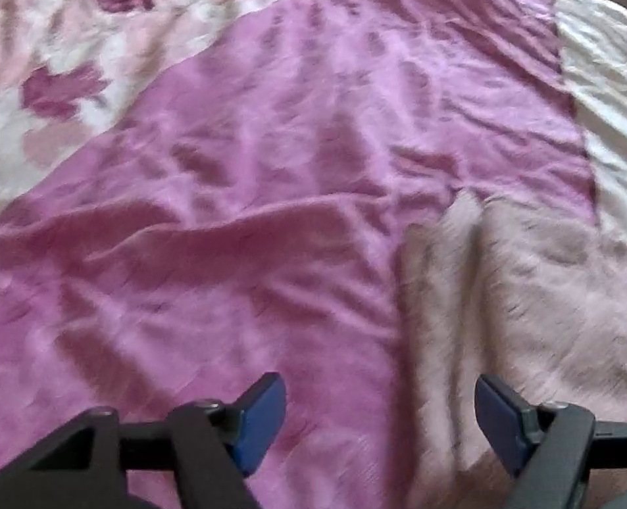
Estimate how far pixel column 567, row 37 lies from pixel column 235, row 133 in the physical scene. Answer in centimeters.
61.4
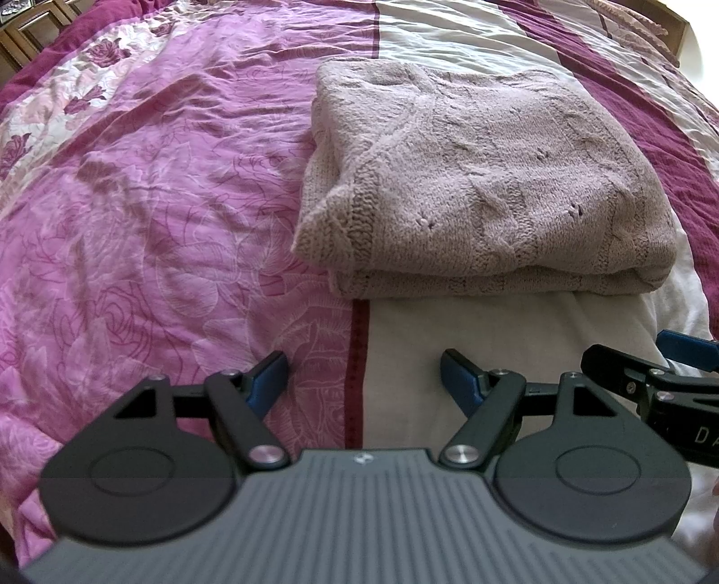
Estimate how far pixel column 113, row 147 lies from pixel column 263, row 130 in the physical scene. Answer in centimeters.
18.3
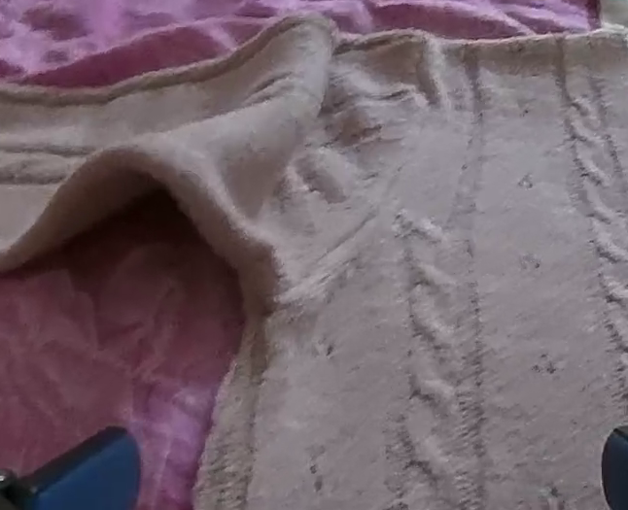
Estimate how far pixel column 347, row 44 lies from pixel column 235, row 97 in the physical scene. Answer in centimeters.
8.8
